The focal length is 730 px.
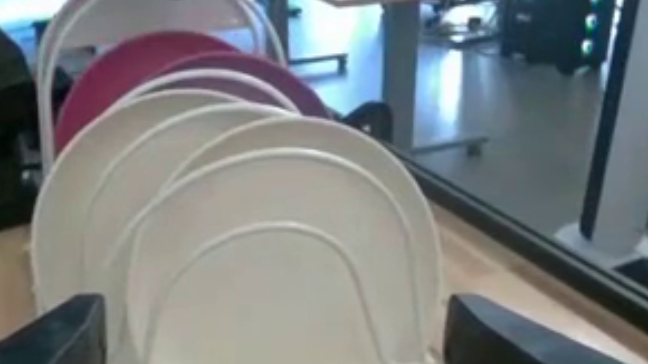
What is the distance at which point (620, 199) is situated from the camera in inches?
81.27

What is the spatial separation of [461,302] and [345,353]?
0.32m

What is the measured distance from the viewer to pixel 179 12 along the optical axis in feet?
1.84

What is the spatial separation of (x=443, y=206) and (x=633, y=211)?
155.1cm

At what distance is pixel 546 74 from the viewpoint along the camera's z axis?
360.1cm

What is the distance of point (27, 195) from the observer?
65.8 cm

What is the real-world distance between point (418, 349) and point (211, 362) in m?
0.12

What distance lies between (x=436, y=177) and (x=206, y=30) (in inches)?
11.03

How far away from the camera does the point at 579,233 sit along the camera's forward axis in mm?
2174

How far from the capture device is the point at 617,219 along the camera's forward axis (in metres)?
2.08

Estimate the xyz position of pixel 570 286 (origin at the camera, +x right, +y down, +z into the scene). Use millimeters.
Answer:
(184, 80, 573)

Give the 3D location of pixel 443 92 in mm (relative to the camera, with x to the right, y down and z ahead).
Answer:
(533, -409, 3429)

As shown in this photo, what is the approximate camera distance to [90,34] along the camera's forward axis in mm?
560

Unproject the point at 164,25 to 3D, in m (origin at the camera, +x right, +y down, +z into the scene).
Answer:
(-0.128, -0.124, 0.565)

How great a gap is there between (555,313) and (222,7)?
1.111 ft

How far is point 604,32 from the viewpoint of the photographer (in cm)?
345.7

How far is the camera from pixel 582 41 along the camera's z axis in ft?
11.44
